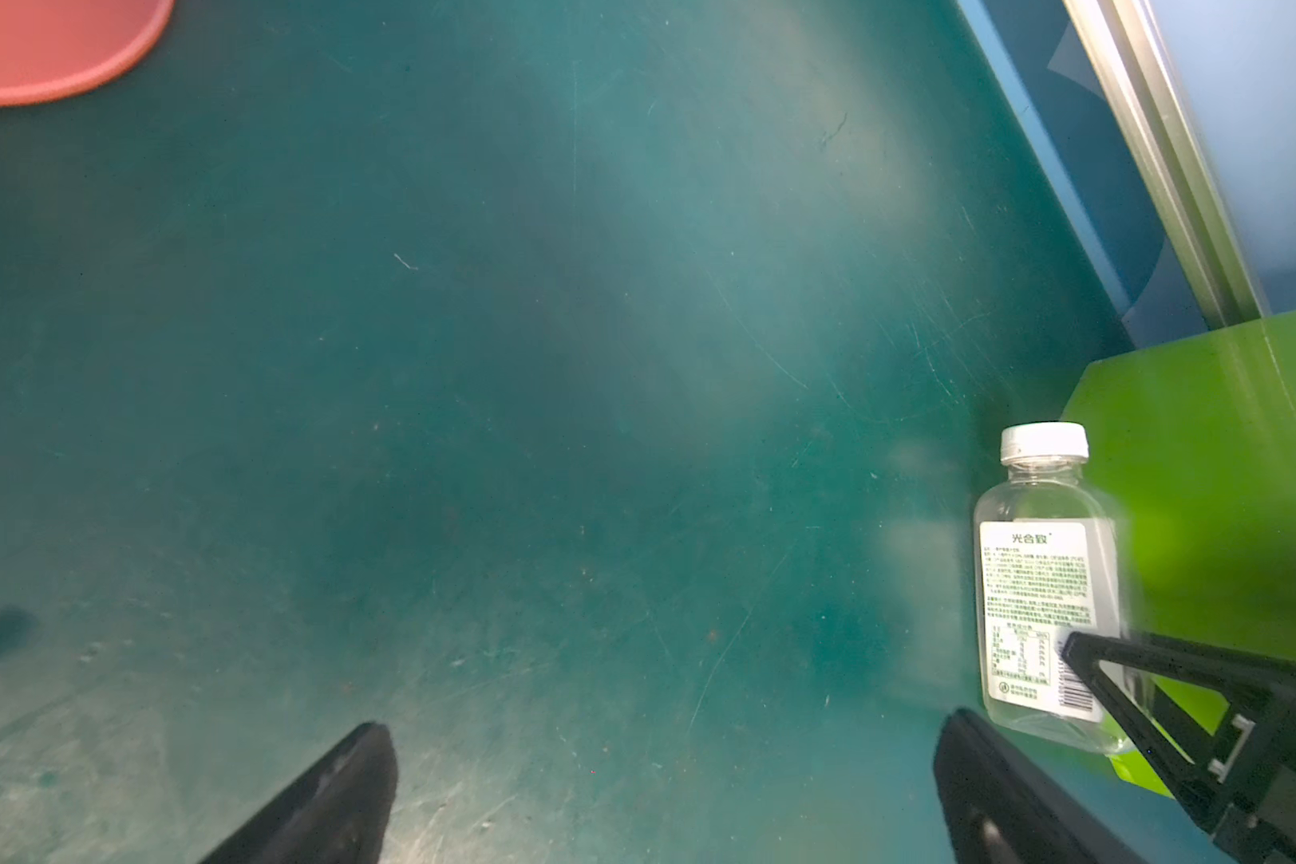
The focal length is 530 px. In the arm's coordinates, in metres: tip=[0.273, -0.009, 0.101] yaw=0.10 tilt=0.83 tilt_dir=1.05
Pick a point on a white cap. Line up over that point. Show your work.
White cap: pixel (1041, 439)
Spot straight below the gripper: (498, 642)
Gap right in the image ≈ 0.266 m
Gap up in the image ≈ 0.075 m
Image right, in the arm's axes = (cos(yaw), sin(yaw)) = (cos(0.10), sin(0.10)) = (0.995, 0.100)
Image up, in the arm's axes = (-sin(yaw), cos(yaw)) = (-0.100, 0.995)
Move = gap right * image right + gap up * image up = 0.266 * (0.995, 0.100) + 0.075 * (-0.100, 0.995) = (0.257, 0.101) m
Goal = tip + move = (0.273, -0.009) + (0.257, 0.101) = (0.530, 0.092) m
Length of the move = sqrt(0.257^2 + 0.101^2) = 0.276 m
Lined up before the move (within 0.02 m)? 0.276 >= 0.02, so no
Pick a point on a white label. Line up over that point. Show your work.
White label: pixel (1035, 562)
Spot straight below the gripper: (498, 642)
Gap right in the image ≈ 0.270 m
Gap up in the image ≈ 0.015 m
Image right, in the arm's axes = (cos(yaw), sin(yaw)) = (cos(0.10), sin(0.10)) = (0.995, 0.100)
Image up, in the arm's axes = (-sin(yaw), cos(yaw)) = (-0.100, 0.995)
Move = gap right * image right + gap up * image up = 0.270 * (0.995, 0.100) + 0.015 * (-0.100, 0.995) = (0.267, 0.042) m
Goal = tip + move = (0.273, -0.009) + (0.267, 0.042) = (0.540, 0.033) m
Length of the move = sqrt(0.267^2 + 0.042^2) = 0.270 m
Lined up before the move (within 0.02 m)? 0.270 >= 0.02, so no
